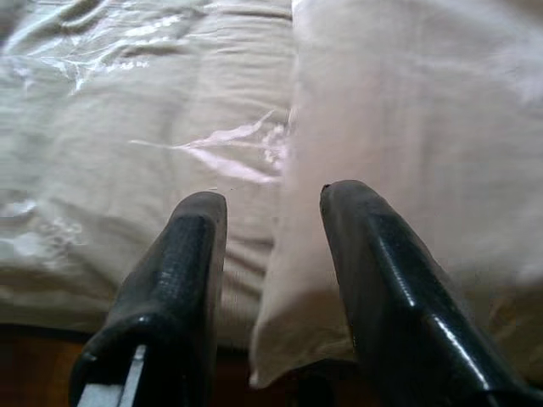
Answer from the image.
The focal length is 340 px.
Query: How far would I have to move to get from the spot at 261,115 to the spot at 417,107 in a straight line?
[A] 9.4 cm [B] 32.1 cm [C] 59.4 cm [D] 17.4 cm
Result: D
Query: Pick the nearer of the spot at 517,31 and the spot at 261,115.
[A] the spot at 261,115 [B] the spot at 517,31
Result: B
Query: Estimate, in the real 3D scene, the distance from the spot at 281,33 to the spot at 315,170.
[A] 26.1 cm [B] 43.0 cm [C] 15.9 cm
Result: A
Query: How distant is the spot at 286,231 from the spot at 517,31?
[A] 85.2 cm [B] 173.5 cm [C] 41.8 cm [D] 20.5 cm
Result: D
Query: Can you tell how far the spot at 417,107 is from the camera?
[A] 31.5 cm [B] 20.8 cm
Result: B
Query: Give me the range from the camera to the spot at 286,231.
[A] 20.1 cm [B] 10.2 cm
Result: A
